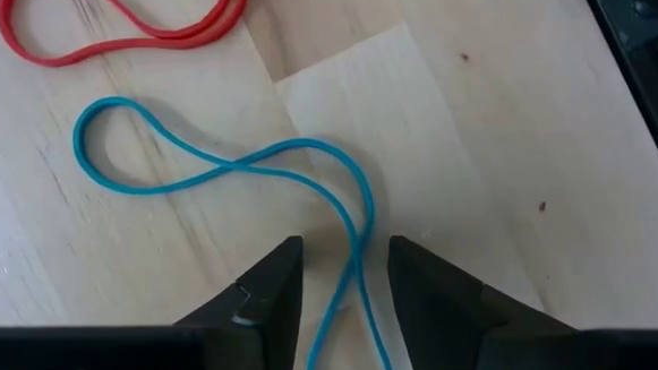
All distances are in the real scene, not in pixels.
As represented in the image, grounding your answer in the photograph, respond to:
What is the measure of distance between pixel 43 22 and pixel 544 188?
13.9cm

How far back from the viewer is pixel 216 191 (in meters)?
0.10

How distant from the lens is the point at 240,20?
0.10 metres

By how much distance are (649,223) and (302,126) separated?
9.5cm

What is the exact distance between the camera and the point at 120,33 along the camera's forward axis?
95 mm

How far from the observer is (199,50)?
96 mm

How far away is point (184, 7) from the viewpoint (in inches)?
3.75

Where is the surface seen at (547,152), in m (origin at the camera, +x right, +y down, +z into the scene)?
(0.058, -0.009, 0.098)

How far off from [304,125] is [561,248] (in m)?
0.07

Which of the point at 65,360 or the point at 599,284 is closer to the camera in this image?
the point at 65,360

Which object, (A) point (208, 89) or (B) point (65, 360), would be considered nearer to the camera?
(B) point (65, 360)

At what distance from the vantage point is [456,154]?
97 mm

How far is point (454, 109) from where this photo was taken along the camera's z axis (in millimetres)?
97

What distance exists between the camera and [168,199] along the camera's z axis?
95mm

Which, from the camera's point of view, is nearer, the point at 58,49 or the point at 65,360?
the point at 65,360

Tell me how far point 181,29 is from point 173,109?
0.02 m

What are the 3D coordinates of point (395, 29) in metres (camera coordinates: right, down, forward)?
(0.017, -0.040, 0.096)

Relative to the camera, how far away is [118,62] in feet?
0.31

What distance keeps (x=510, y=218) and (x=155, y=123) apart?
97 mm

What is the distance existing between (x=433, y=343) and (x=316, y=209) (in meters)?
0.04

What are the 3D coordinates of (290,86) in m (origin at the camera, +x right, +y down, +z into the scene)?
(-0.010, -0.026, 0.096)
